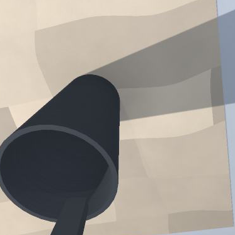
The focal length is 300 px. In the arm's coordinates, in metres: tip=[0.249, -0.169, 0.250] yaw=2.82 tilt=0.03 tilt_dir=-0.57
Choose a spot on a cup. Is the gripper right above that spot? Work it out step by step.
Cup: pixel (65, 156)
Spot straight below the gripper: (163, 67)
Gap right in the picture ≈ -0.075 m
Gap up in the picture ≈ -0.054 m
Picture right, in the arm's axes = (cos(yaw), sin(yaw)) = (cos(2.82), sin(2.82)) = (-0.949, 0.316)
Picture up, in the arm's axes = (-sin(yaw), cos(yaw)) = (-0.316, -0.949)
Move = gap right * picture right + gap up * picture up = -0.075 * (-0.949, 0.316) + (-0.054) * (-0.316, -0.949) = (0.088, 0.028) m
Goal = tip + move = (0.249, -0.169) + (0.088, 0.028) = (0.337, -0.141) m
Length of the move = sqrt(0.088^2 + 0.028^2) = 0.092 m
Lined up (within 0.02 m)? 0.092 >= 0.02, so no
